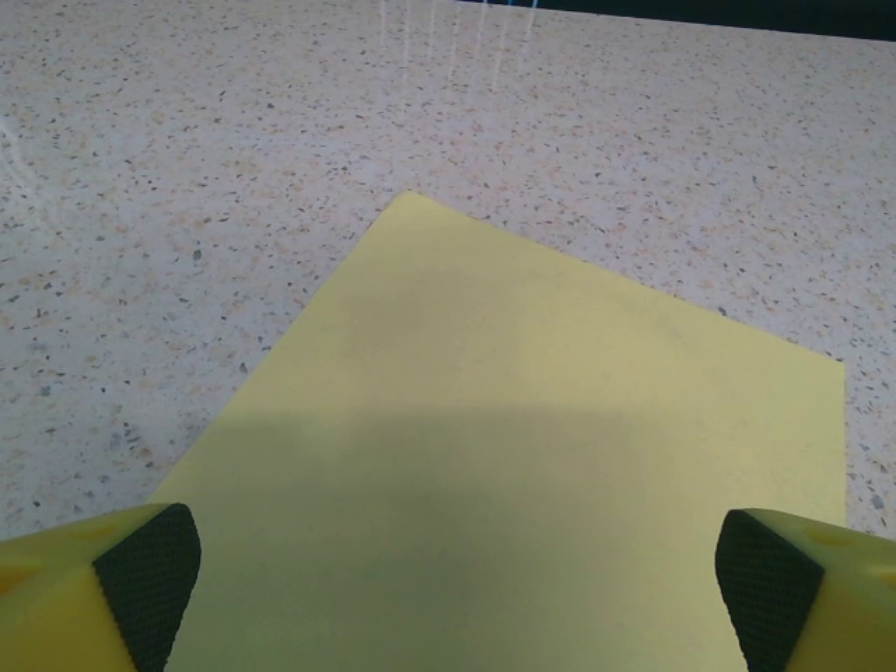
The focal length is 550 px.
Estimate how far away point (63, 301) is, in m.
0.193
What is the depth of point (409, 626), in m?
0.144
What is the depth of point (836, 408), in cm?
20.1
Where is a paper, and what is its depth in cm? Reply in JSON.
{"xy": [483, 462], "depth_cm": 17.4}
